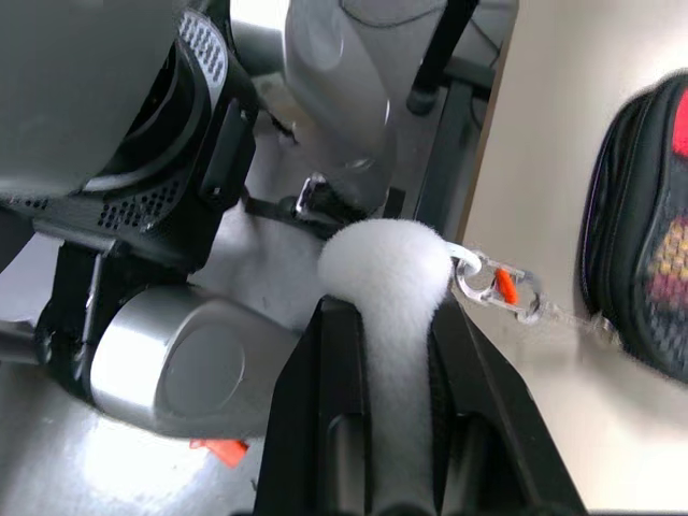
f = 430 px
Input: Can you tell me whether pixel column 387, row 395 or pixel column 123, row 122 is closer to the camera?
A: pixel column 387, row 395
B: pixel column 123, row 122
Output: A
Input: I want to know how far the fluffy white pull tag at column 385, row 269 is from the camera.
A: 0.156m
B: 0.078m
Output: B
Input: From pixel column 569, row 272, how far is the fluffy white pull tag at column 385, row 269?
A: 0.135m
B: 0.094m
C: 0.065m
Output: A
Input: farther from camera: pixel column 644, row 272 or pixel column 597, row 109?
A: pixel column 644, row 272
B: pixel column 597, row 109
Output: B
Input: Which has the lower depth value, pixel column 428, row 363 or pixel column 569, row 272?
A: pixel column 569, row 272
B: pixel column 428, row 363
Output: B
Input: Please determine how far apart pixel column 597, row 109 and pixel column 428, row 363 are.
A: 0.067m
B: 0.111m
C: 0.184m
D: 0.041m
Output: C
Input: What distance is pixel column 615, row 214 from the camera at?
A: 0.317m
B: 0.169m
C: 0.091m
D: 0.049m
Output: B
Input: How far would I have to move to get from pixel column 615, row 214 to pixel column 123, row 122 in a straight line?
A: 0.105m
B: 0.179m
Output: B
